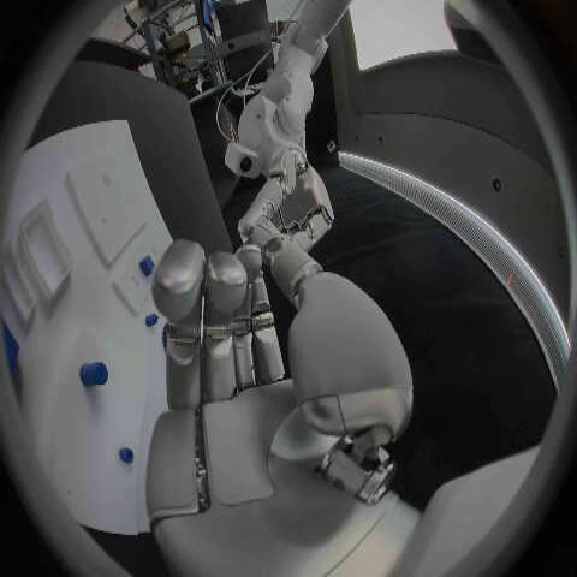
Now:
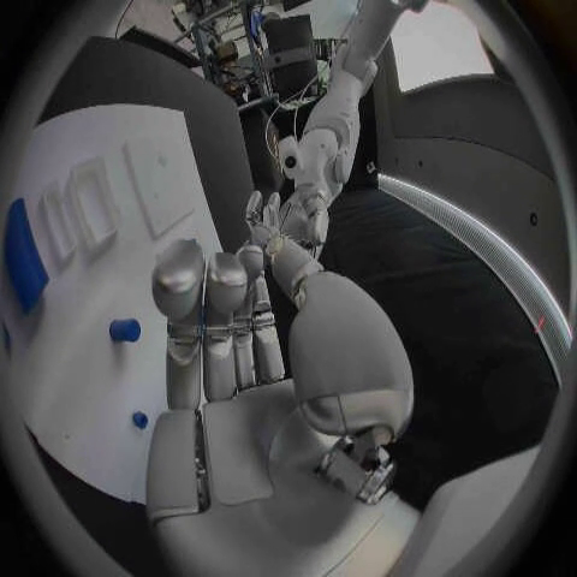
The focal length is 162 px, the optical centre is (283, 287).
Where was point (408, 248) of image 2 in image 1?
[371, 222]
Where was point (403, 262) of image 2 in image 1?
[368, 236]
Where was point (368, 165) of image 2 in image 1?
[329, 144]
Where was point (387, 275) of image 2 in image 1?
[353, 251]
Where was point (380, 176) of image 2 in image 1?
[341, 153]
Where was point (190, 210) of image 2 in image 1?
[142, 225]
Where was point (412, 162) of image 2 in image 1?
[373, 139]
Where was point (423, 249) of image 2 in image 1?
[387, 221]
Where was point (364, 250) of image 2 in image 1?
[329, 229]
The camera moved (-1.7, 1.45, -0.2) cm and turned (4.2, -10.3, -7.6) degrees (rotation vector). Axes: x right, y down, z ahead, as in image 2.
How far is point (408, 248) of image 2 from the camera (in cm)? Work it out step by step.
Match in image 1: (371, 222)
Lens distortion: too large to triangulate
Depth ≈ 118.0 cm
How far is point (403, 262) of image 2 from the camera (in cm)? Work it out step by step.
Match in image 1: (368, 236)
Lens distortion: too large to triangulate
Depth ≈ 107.3 cm
